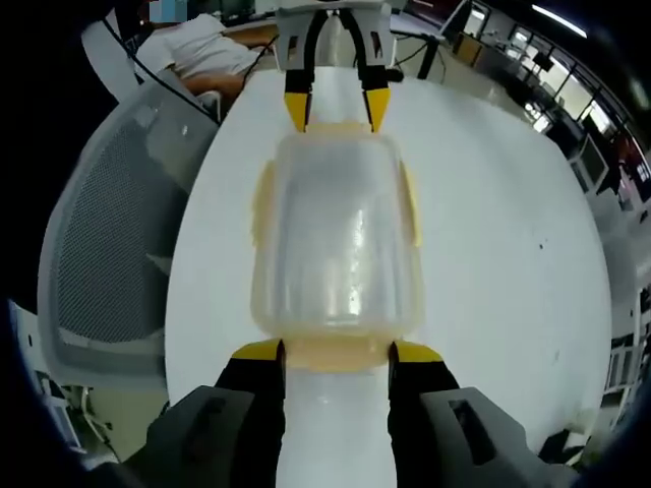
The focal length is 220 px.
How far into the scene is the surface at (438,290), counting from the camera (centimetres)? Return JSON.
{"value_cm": 22.4}
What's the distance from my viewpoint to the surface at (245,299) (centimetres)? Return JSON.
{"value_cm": 21.3}
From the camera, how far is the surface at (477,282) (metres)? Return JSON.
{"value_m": 0.229}
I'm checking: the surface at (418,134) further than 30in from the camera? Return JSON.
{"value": false}
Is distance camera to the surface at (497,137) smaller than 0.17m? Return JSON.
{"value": false}
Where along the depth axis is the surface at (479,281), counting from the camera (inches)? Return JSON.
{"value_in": 9.1}
